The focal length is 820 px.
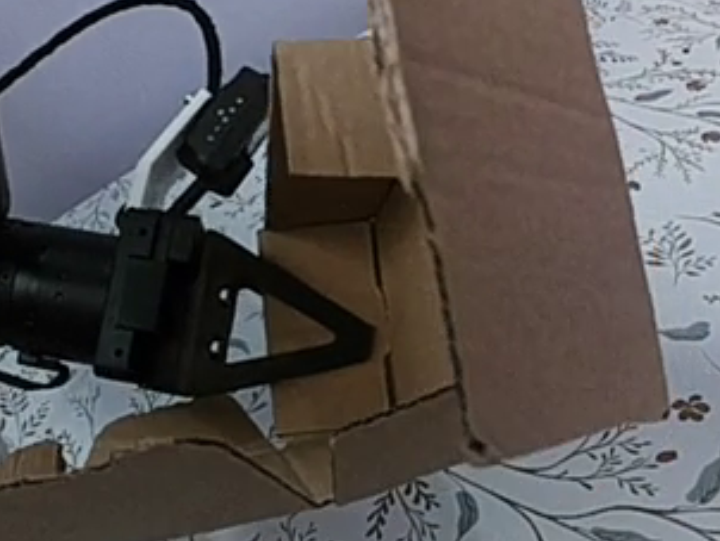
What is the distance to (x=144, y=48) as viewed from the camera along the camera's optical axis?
753 mm

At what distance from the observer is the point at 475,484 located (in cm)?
35.6

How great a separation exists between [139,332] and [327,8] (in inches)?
25.38

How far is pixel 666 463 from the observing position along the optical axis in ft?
1.086

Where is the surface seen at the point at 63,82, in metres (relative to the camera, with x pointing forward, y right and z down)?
(0.716, -0.278, -0.178)

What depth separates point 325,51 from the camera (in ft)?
0.568

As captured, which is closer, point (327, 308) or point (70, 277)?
point (70, 277)

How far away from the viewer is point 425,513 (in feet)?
1.154

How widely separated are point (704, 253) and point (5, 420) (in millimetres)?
447

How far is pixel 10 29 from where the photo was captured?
671 mm

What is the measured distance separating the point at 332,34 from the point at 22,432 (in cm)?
56.7

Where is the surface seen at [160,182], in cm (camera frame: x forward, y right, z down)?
(33.6, -8.4, -3.7)

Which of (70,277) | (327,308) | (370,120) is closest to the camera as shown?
(370,120)

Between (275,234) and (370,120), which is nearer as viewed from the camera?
(370,120)

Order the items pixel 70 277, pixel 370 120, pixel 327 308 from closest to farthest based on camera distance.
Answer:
pixel 370 120, pixel 70 277, pixel 327 308

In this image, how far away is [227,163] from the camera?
33.4 centimetres

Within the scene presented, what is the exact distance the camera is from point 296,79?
6.71 inches

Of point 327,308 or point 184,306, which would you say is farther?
point 327,308

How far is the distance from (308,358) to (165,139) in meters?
0.109

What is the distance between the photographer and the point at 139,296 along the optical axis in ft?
0.952

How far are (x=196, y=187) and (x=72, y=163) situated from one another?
1.512 ft

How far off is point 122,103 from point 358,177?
65.1 cm

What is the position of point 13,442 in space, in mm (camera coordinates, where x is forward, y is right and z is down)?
(481, -222, 110)
